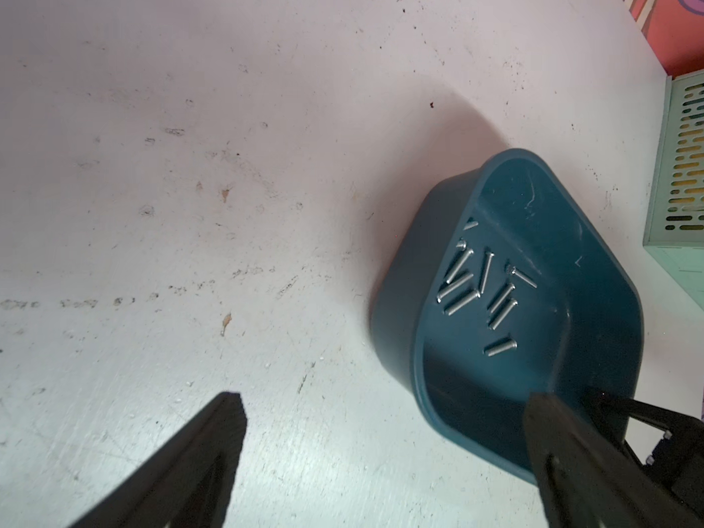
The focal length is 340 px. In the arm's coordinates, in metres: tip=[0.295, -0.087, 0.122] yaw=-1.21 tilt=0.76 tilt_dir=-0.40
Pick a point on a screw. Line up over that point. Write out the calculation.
Screw: at (472, 295)
Where the gripper would land: (272, 329)
Gap right in the picture ≈ 0.154 m
Gap up in the picture ≈ 0.006 m
Picture right, in the arm's axes = (cos(yaw), sin(yaw)) = (cos(-1.21), sin(-1.21)) = (0.353, -0.936)
Picture up, in the arm's axes = (-sin(yaw), cos(yaw)) = (0.936, 0.353)
Move = gap right × picture right + gap up × picture up = 0.154 × (0.353, -0.936) + 0.006 × (0.936, 0.353) = (0.060, -0.142) m
New position = tip + move = (0.295, -0.087) + (0.060, -0.142) = (0.355, -0.229) m
Distance to move = √(0.060² + (-0.142)²) = 0.154 m
Lined up before the move (within 0.02 m)? 0.154 ≥ 0.02, so no
